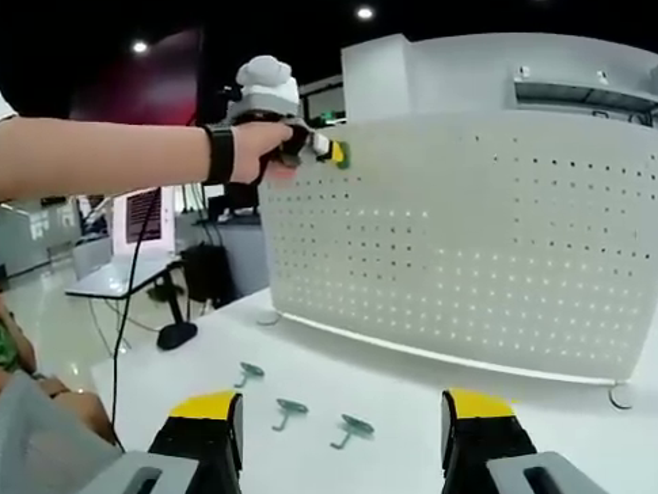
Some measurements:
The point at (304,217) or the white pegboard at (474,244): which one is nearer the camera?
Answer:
The white pegboard at (474,244)
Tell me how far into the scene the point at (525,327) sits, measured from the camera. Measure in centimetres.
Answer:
Around 32.0 centimetres
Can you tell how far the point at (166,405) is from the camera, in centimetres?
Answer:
Around 33.3 centimetres
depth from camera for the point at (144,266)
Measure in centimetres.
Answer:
Around 71.2 centimetres
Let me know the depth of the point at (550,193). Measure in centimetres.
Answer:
Around 27.0 centimetres
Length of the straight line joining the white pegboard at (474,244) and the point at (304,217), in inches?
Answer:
Around 11.6 inches
